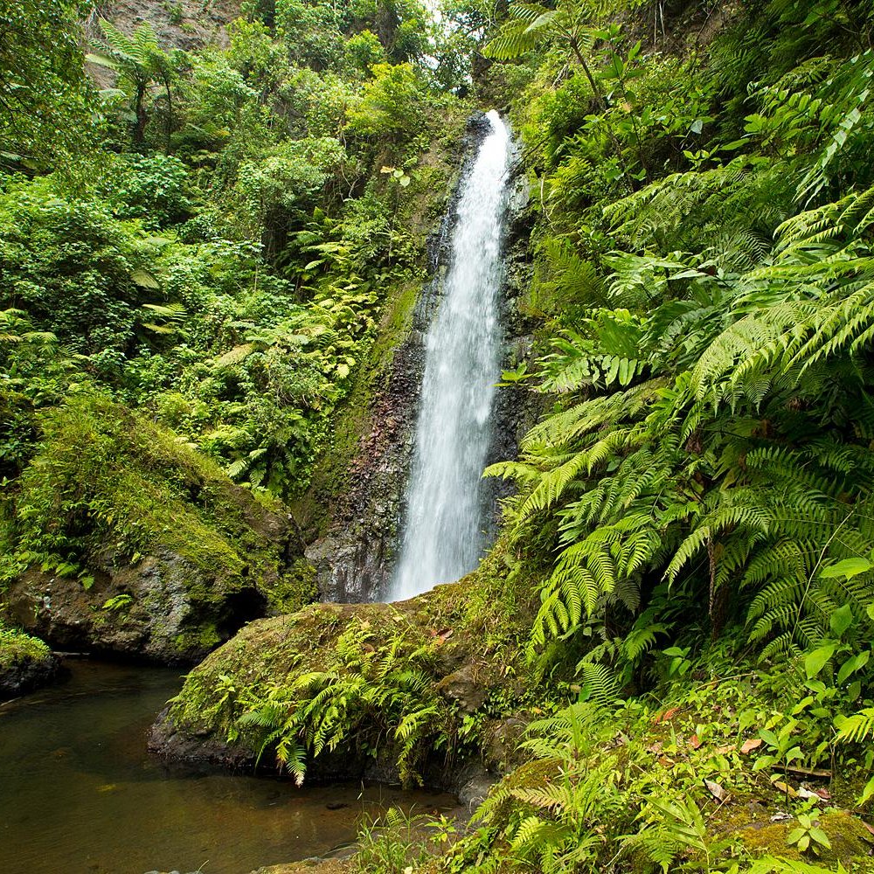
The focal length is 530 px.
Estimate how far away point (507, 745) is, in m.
3.07
